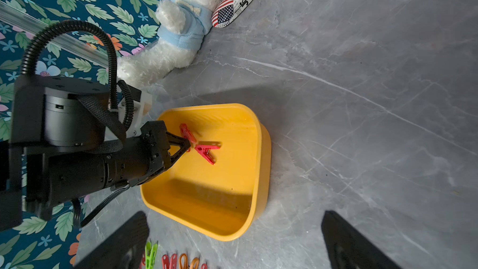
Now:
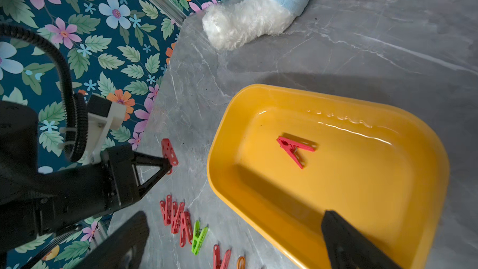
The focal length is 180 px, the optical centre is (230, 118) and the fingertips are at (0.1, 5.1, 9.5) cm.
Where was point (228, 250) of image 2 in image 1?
[174, 254]
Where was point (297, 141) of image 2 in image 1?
[208, 144]
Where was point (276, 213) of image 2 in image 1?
[201, 206]
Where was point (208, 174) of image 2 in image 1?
[143, 198]
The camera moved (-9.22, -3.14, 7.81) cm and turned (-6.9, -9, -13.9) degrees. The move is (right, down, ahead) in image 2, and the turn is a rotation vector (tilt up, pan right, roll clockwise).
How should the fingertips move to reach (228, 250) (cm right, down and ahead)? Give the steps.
In image 1: (174, 254)
Lens distortion: small
With the camera's turn undone = (174, 254) rotated by (6.9, 9, 13.9) degrees = (182, 206)
Shift in x = 182 - 228 = -46 px
Pixels from centre = 182 - 230 = -48 px
Depth = (focal length * move right - pixels from centre * move ahead) / shift = (180 * (-9.22) - (-48) * 7.81) / (-46) = (-1659.6 - (-374.88)) / (-46) = -1284.72 / (-46) = 27.9 cm
Right of the camera ~ -0.3 cm
Down from the camera ~ 19.1 cm
Offset = (right, down, depth) - fingertips = (-0.3, 19.1, 27.9) - (0.1, 5.1, 9.5) = (-0.4, 14.0, 18.4) cm
Between the fingers? no
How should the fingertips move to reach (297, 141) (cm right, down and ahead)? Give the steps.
In image 1: (208, 144)
Lens distortion: small
With the camera's turn undone = (208, 144) rotated by (6.9, 9, 13.9) degrees = (233, 120)
Shift in x = 233 - 297 = -64 px
Pixels from centre = 233 - 230 = 3 px
Depth = (focal length * move right - pixels from centre * move ahead) / shift = (180 * (-9.22) - 3 * 7.81) / (-64) = (-1659.6 - 23.43) / (-64) = -1683.03 / (-64) = 26.3 cm
Right of the camera ~ 9.8 cm
Down from the camera ~ 3.1 cm
Offset = (right, down, depth) - fingertips = (9.8, 3.1, 26.3) - (0.1, 5.1, 9.5) = (9.7, -2.0, 16.8) cm
Between the fingers? no
